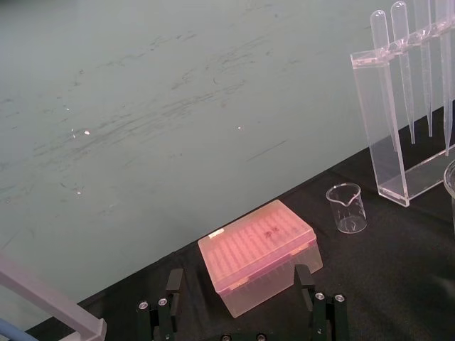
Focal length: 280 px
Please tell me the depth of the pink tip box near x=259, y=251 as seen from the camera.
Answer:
Somewhere near 29.3 centimetres.
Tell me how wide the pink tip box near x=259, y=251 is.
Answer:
Just about 11.4 centimetres.
